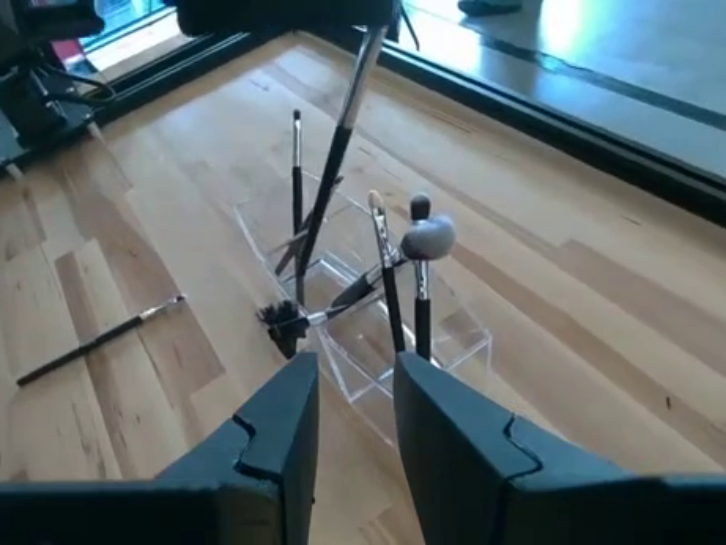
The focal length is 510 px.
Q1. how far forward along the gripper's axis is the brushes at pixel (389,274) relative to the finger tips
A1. approximately 149 millimeters

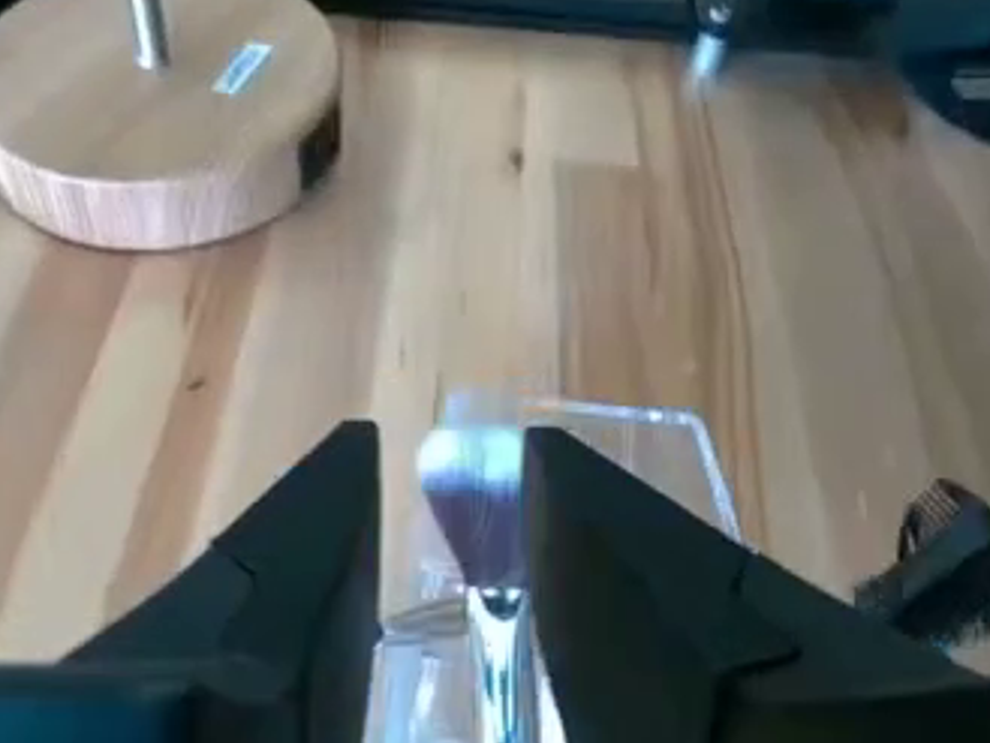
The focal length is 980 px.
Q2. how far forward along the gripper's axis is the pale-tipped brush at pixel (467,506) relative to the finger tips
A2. approximately 16 millimeters

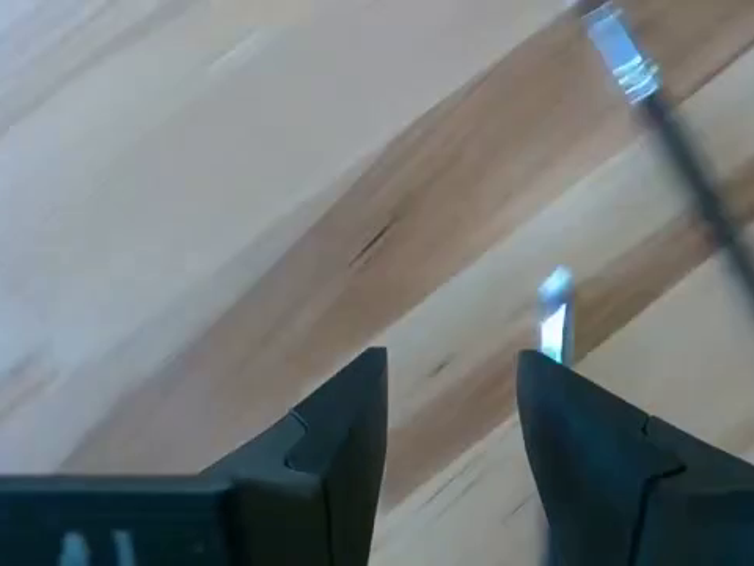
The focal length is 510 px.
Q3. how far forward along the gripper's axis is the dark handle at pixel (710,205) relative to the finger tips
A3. approximately 54 millimeters

